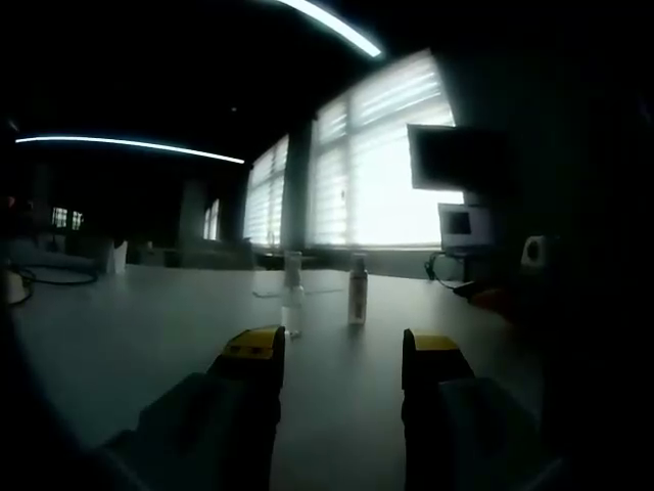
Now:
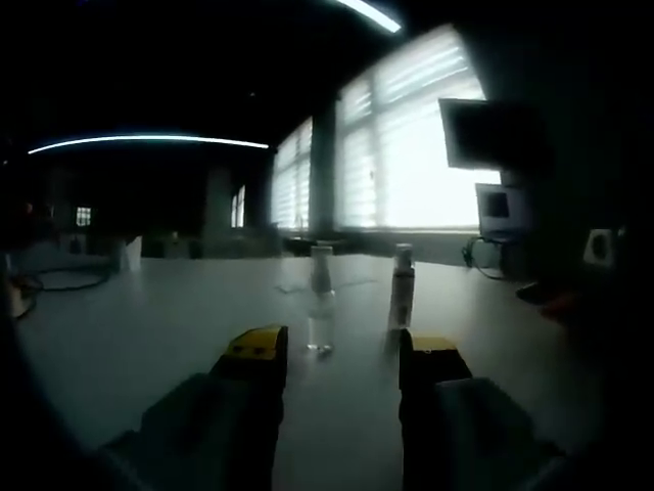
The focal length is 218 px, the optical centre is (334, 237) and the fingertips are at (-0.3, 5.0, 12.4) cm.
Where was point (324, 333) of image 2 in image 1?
[295, 323]
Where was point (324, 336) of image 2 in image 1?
[296, 324]
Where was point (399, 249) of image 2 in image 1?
[356, 256]
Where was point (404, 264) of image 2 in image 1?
[359, 269]
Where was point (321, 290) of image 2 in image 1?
[292, 284]
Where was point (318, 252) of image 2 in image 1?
[293, 256]
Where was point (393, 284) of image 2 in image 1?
[351, 285]
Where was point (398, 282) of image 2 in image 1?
[354, 283]
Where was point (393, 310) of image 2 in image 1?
[351, 307]
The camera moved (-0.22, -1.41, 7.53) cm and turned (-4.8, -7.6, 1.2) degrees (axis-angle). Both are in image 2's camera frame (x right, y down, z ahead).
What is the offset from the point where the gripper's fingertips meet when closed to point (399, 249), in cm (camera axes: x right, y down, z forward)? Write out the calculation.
Match in image 1: (356, 256)
Lens distortion: too large to triangulate
Depth ≈ 27.7 cm
Right of the camera ≈ 8.5 cm
Down from the camera ≈ 1.5 cm
From the fingertips = (right, down, depth) − fingertips = (8.5, 1.5, 27.7) − (-0.3, 5.0, 12.4) = (8.8, -3.5, 15.3) cm
If I closed now, would that point be between the fingertips? no
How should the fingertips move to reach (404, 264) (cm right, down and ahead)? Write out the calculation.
Match in image 1: (359, 269)
Lens distortion: too large to triangulate
Depth ≈ 27.0 cm
Right of the camera ≈ 9.1 cm
Down from the camera ≈ 3.5 cm
From the fingertips = (right, down, depth) − fingertips = (9.1, 3.5, 27.0) − (-0.3, 5.0, 12.4) = (9.4, -1.5, 14.6) cm
If I closed now, would that point be between the fingertips? no
